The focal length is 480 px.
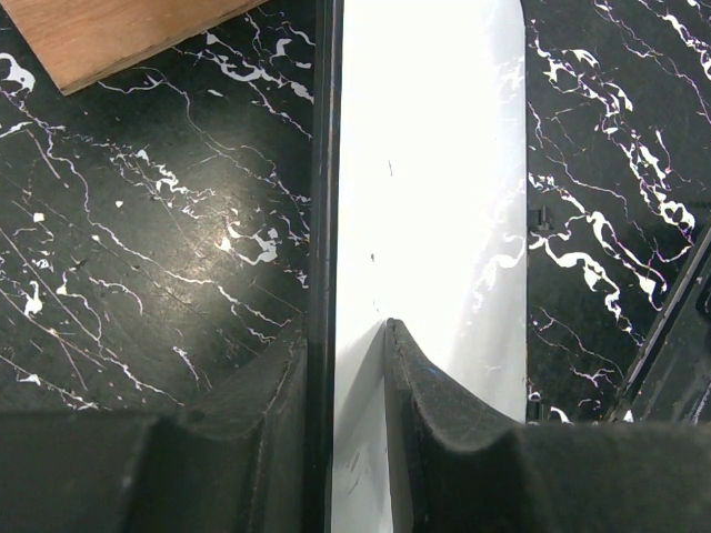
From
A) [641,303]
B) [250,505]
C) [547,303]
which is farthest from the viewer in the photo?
[641,303]

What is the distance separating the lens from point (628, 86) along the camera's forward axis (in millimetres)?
441

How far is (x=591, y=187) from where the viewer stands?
42.2 cm

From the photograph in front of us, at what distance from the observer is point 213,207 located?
33.4 centimetres

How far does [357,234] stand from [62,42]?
11.43 inches

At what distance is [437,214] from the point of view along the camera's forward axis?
19.1cm

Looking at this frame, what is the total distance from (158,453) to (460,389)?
0.062 meters

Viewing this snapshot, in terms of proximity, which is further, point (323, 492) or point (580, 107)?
point (580, 107)

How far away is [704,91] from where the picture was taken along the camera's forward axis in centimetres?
46.6

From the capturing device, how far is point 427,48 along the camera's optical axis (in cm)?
17.8

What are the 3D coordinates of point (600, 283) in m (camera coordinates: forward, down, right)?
(0.418, 0.015, 0.214)

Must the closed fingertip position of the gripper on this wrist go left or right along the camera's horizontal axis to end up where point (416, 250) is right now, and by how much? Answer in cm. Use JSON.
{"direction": "right", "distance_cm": 2.4}

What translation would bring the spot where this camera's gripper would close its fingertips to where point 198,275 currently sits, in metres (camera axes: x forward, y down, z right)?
(0.179, -0.013, -0.105)

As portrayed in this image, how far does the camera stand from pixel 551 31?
0.421 m

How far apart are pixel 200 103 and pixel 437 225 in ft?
0.736

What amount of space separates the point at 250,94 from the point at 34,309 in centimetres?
20.2

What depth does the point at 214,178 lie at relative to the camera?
33.5 cm

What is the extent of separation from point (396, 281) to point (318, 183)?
1.90 inches

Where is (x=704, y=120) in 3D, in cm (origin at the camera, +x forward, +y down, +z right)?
(46.4, -14.2, 34.1)

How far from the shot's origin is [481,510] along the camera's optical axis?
1.91 inches

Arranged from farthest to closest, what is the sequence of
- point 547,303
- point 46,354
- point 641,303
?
point 641,303 → point 547,303 → point 46,354

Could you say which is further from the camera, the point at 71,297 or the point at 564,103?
the point at 564,103

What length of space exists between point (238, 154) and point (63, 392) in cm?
19.3

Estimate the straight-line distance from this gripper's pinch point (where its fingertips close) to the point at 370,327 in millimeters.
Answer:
15

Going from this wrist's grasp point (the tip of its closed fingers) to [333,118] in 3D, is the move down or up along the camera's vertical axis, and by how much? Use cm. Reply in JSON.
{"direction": "up", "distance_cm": 5.5}

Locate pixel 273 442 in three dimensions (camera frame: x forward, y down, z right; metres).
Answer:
(0.075, 0.028, -0.013)

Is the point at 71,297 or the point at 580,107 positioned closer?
the point at 71,297
